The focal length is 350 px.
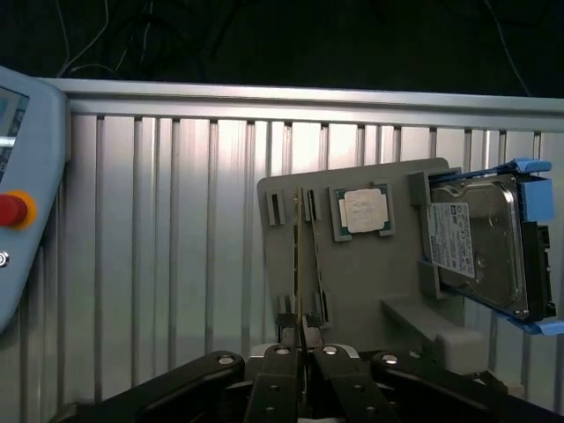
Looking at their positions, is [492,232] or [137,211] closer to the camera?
[492,232]

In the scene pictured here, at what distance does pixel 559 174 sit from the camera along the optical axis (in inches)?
15.20

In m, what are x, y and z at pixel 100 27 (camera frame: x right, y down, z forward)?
(-0.635, -0.660, 1.203)

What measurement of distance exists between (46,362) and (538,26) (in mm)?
1691

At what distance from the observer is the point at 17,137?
32.9cm

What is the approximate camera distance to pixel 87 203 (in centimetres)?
36.6

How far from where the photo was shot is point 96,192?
36.7 cm

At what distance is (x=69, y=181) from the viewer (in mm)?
365

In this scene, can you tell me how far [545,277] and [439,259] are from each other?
0.355ft

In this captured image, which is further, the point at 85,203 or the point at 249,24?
the point at 249,24

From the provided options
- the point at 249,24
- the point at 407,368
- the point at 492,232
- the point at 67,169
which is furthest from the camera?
the point at 249,24

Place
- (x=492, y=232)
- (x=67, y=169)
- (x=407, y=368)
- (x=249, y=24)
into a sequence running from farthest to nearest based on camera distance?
(x=249, y=24), (x=67, y=169), (x=492, y=232), (x=407, y=368)

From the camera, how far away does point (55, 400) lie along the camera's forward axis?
36.6cm

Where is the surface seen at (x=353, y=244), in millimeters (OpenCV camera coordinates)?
(77, 30, 368)

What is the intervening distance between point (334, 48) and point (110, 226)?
1.091 metres

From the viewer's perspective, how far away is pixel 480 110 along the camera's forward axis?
14.89 inches

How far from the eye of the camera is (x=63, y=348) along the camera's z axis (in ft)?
1.200

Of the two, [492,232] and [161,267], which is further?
[161,267]

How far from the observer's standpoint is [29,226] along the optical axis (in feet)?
1.076

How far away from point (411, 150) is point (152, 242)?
0.297m

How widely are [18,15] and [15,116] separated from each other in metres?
1.237

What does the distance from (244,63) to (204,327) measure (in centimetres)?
104.7

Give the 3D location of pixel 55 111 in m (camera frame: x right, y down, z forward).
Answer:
(-0.217, -0.100, 0.329)
